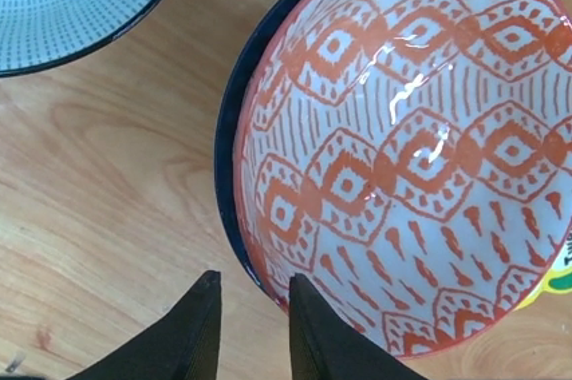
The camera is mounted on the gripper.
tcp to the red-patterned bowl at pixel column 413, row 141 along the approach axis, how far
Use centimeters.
About 7.0 centimeters.
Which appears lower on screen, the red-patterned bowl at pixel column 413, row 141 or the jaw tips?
The jaw tips.
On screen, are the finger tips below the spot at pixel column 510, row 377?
No.
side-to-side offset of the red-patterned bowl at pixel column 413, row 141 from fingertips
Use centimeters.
5.5 centimeters right.
